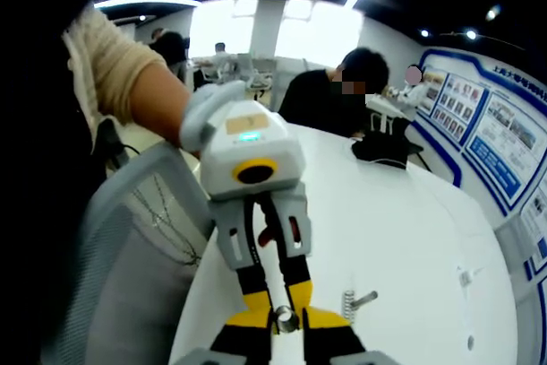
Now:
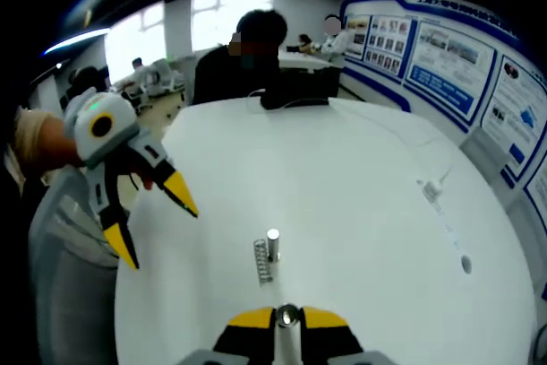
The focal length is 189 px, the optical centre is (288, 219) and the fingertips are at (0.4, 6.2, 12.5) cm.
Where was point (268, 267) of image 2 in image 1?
[352, 314]
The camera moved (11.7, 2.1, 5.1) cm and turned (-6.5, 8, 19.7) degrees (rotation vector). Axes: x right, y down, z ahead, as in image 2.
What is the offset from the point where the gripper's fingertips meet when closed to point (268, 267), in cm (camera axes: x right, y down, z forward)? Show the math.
In image 1: (352, 314)
Lens distortion: too large to triangulate
Depth by eye ≈ 22.1 cm
Right of the camera ≈ -2.4 cm
Down from the camera ≈ 5.9 cm
Offset = (right, down, depth) - fingertips = (-2.4, 5.9, 22.1) - (0.4, 6.2, 12.5) = (-2.8, -0.3, 9.6) cm
Between the fingers? no
